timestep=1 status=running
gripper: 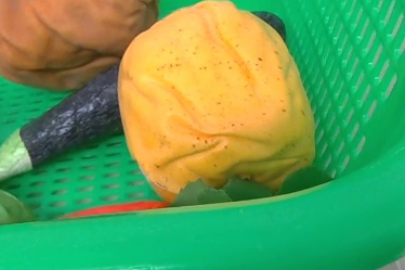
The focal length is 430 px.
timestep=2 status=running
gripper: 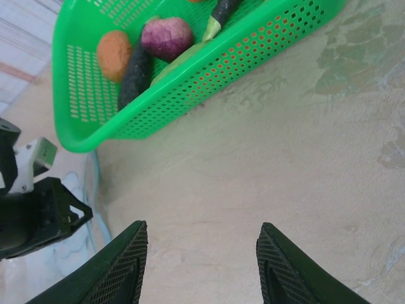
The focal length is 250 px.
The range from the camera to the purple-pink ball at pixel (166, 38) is 11 inches.
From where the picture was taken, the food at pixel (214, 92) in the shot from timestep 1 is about 5 inches away.
